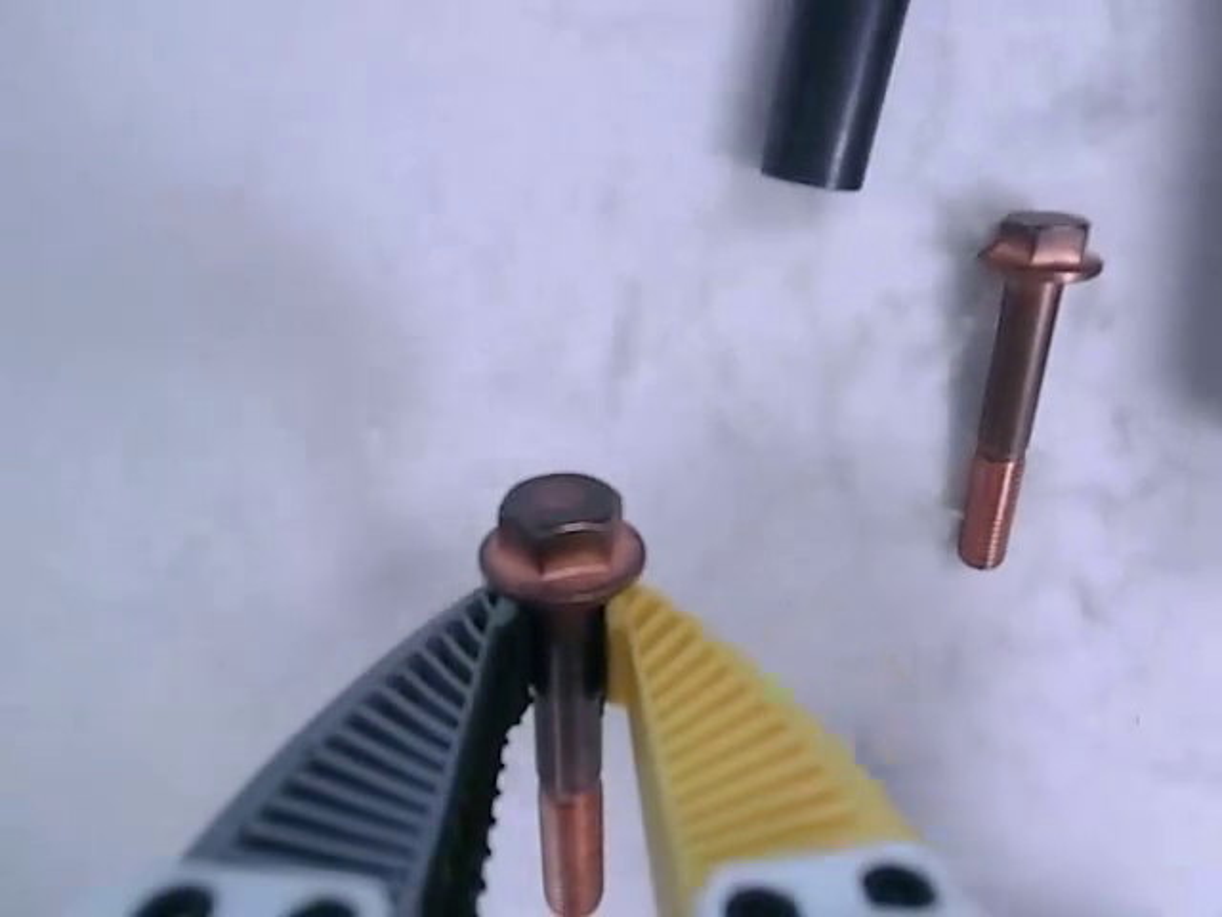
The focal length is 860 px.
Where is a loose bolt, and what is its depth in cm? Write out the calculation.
Position in the image: (1022, 383)
Opposite edges: (962, 493), (1057, 213)
Size in the image = sqrt((1057 - 962)^2 + (493 - 213)^2) = 296 px
Actual size: about 5.8 cm
Distance = focal length * actual size / size in the image = 860 * 5.8 / 296 = 16.9 cm
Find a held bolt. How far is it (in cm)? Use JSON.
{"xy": [556, 650], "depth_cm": 12.2}
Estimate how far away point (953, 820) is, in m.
0.217
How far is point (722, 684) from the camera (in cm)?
10.5
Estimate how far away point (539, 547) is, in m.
0.116
